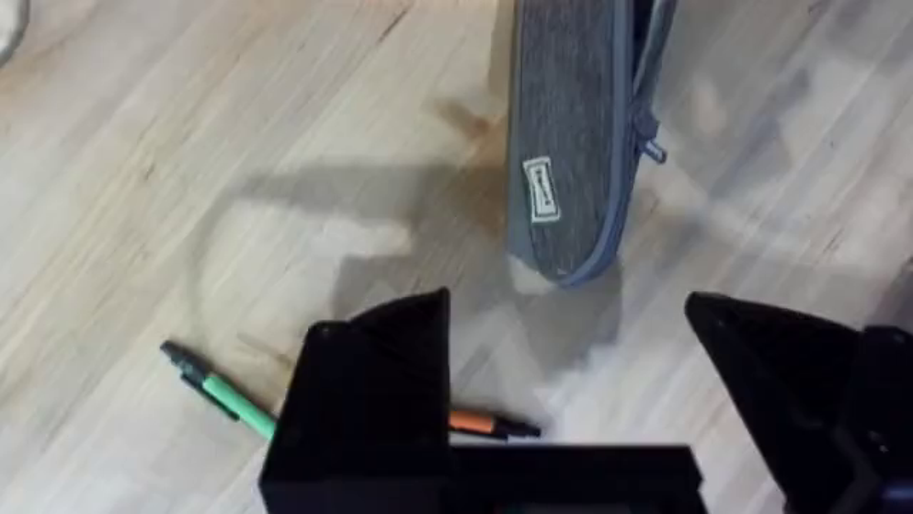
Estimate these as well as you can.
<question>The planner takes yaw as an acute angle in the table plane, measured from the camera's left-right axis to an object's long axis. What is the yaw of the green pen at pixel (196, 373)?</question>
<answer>About 42°</answer>
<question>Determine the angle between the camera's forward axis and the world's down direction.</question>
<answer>About 9°</answer>
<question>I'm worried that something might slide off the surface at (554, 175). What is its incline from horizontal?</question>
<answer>About 71°</answer>
